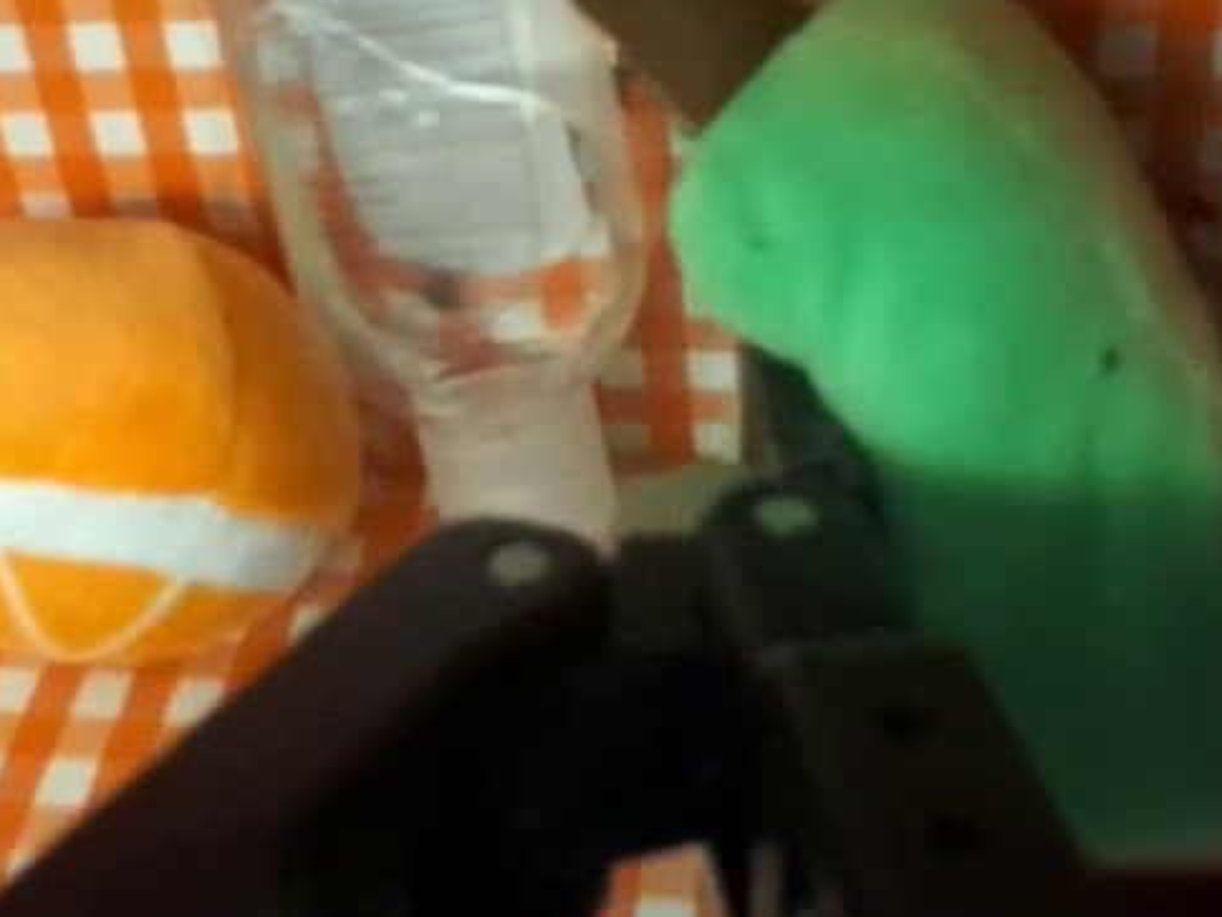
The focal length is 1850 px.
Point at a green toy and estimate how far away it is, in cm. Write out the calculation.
Position in the image: (996, 228)
Edges: (853, 442), (1163, 214)
Span in pixels = √((1163 - 853)² + (442 - 214)²) = 385 px
Physical span ≈ 3.2 cm
Distance = focal length × physical span / span in pixels = 1850 × 3.2 / 385 = 15.4 cm
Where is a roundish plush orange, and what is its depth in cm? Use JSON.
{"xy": [74, 418], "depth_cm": 17.9}
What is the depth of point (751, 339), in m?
0.156
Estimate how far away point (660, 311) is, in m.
0.200
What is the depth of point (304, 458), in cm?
19.1
